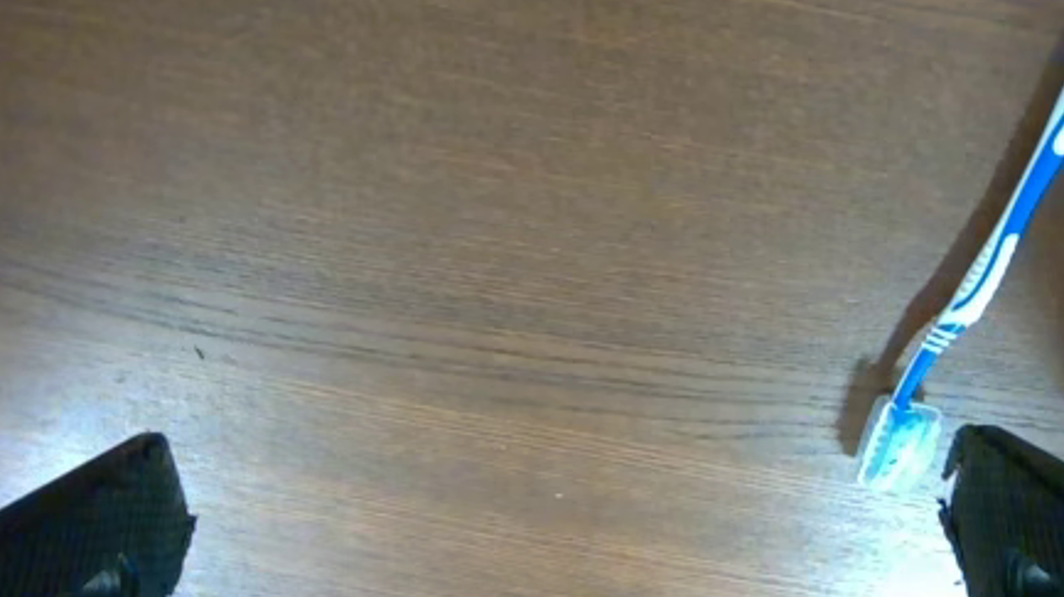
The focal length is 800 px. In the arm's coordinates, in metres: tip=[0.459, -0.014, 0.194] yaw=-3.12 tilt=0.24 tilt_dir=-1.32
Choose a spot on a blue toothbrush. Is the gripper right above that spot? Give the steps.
Blue toothbrush: pixel (898, 448)
Where the gripper would land: (604, 162)
Error right in the image ~ 0.115 m
Error up in the image ~ -0.107 m
Image right, in the arm's axes = (cos(yaw), sin(yaw)) = (cos(-3.12), sin(-3.12)) = (-1.000, -0.022)
Image up, in the arm's axes = (-sin(yaw), cos(yaw)) = (0.022, -1.000)
Move = error right * image right + error up * image up = 0.115 * (-1.000, -0.022) + (-0.107) * (0.022, -1.000) = (-0.117, 0.104) m
New position = tip + move = (0.459, -0.014) + (-0.117, 0.104) = (0.342, 0.090) m
Distance to move = sqrt((-0.117)**2 + 0.104**2) = 0.157 m
Lined up (within 0.02 m)? 0.157 >= 0.02, so no
